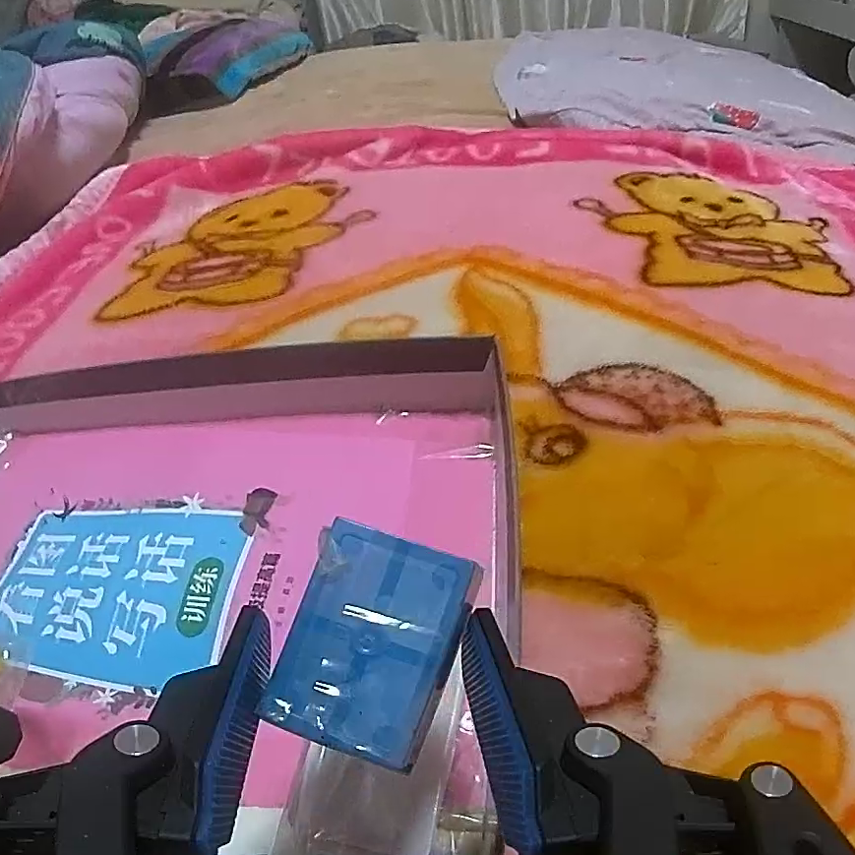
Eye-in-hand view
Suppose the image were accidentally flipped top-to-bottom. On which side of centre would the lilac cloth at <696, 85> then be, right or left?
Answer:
right
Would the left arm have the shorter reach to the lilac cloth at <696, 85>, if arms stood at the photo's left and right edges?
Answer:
no
